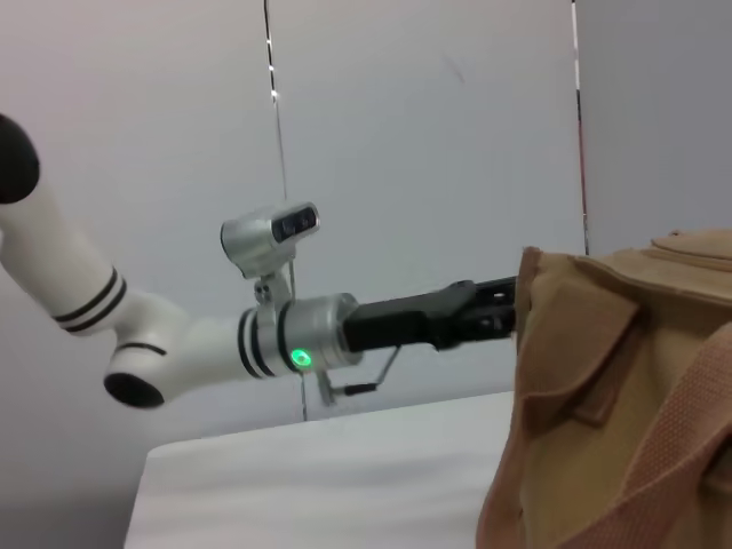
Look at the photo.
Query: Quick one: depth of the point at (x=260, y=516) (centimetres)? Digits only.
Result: 57.9
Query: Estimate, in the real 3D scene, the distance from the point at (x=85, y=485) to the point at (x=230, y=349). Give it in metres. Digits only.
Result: 0.357
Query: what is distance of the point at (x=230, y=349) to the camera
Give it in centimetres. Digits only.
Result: 58.3
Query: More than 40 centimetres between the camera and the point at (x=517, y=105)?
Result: Yep.
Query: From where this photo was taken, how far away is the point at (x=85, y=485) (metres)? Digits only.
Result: 0.806
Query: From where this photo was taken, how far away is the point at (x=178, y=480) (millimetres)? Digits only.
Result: 679
